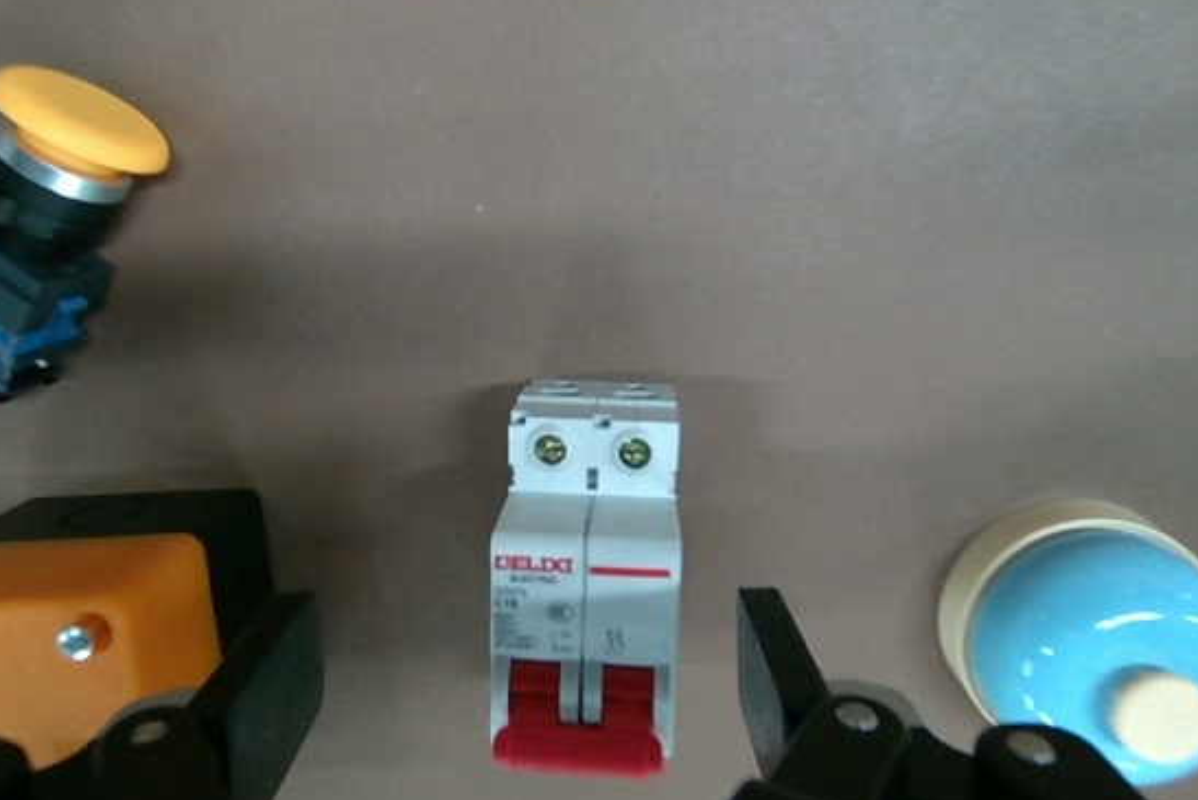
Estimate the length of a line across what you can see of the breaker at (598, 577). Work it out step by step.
True size ≈ 3.5 cm
Opposite edges: (491, 577), (680, 577)
Apparent size = 680 - 491 = 189 px
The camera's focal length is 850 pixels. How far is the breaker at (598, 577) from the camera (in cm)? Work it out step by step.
Depth = focal length · true size / apparent size = 850 · 3.5 / 189 = 15.7 cm
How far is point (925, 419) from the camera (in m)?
0.212
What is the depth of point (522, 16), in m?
0.204
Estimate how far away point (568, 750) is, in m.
0.156
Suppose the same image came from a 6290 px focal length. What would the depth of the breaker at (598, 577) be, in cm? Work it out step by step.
Depth = focal length · true size / apparent size = 6290 · 3.5 / 189 = 116.5 cm
